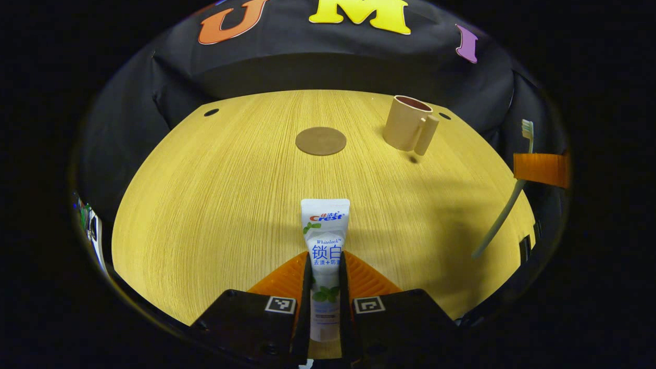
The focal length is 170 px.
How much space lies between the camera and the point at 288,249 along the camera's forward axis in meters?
0.15

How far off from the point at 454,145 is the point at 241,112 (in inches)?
20.88

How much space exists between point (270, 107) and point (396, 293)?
0.45 meters

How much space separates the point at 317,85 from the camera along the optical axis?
0.44 meters

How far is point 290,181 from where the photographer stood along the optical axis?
0.676 feet

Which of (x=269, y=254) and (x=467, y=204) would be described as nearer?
(x=269, y=254)

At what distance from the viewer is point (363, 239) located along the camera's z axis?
6.31 inches

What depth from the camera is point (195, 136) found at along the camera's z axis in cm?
27.2

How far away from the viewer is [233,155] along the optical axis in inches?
9.16

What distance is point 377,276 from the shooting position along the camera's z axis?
9.4cm

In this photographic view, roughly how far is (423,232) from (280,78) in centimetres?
57.3

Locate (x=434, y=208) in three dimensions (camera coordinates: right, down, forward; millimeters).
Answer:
(144, 36, 186)

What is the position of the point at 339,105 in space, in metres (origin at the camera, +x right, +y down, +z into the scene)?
(0.029, -0.225, 0.369)

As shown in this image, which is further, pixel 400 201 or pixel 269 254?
pixel 400 201

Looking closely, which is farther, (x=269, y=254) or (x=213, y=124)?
(x=213, y=124)

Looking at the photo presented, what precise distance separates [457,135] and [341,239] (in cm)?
46.1

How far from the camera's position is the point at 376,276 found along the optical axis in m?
0.10

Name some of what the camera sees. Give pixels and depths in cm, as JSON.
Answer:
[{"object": "desktop", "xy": [215, 205], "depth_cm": 17.4}, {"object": "toothpaste", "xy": [325, 241], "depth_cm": 13.1}]
